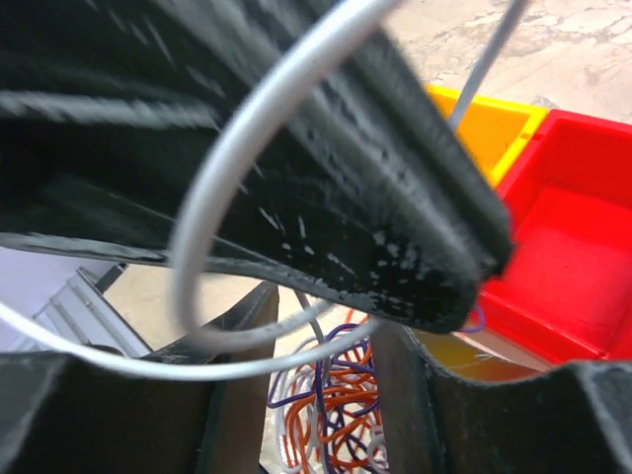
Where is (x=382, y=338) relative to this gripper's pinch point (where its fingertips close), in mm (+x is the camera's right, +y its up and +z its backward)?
(17, -8, 45)

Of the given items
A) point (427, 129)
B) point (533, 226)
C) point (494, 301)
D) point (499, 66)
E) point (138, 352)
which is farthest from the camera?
point (499, 66)

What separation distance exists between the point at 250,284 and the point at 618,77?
45.1cm

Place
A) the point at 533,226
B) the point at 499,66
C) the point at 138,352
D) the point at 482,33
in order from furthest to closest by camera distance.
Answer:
the point at 482,33 → the point at 499,66 → the point at 138,352 → the point at 533,226

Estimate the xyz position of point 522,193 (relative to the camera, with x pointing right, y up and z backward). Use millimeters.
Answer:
(164, 41, -319)

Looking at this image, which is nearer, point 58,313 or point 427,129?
point 427,129

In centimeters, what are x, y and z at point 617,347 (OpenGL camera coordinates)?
(20.0, -7.1, -26.1)

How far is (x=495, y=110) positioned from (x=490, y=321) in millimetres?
186

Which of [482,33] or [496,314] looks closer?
[496,314]

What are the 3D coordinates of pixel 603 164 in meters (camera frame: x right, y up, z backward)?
(0.229, 0.064, -0.313)

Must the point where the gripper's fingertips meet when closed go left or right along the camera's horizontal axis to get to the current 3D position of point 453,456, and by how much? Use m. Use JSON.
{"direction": "right", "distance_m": 0.021}

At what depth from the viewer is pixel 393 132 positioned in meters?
0.036

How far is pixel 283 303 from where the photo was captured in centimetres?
39.8

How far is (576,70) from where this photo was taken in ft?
1.414

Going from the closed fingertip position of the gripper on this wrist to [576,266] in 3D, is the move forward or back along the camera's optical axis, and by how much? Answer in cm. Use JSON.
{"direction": "forward", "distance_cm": 17.0}

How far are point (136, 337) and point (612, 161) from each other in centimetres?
49.2

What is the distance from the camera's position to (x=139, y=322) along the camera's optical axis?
1.467ft

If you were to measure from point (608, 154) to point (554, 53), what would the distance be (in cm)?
22.1

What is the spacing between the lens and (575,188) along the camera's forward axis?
351mm

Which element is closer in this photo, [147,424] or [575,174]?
[147,424]

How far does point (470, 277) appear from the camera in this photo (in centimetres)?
4.0

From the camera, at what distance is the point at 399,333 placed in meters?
0.091

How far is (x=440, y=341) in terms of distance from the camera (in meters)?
0.089

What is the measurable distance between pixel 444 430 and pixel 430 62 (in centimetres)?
55.4

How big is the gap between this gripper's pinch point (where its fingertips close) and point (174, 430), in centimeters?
9.7

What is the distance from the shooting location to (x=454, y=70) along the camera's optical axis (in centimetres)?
49.7

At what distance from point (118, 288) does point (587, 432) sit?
541 mm
